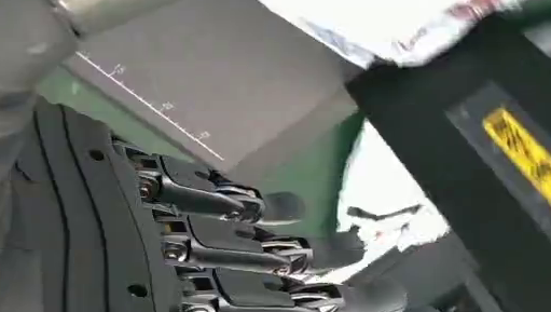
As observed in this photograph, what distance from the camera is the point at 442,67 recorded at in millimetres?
387

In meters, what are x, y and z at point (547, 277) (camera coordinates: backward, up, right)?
(-0.283, -0.080, 0.177)

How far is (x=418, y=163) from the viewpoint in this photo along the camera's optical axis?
36.4 centimetres

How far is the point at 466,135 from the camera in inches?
13.85

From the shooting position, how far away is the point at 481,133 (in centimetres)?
34.6

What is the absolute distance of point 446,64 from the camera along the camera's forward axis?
1.267 ft

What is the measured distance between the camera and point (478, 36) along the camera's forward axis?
38.1 cm

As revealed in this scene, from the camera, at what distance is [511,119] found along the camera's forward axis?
0.34 metres

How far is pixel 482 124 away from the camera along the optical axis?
1.141 feet

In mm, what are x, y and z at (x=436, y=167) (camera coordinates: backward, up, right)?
(-354, -10, 127)

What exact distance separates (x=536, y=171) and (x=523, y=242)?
0.05 metres

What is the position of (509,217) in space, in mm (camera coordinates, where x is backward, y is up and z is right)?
(-310, -44, 165)

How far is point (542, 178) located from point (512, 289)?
8.2 cm

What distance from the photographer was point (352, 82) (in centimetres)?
43.2
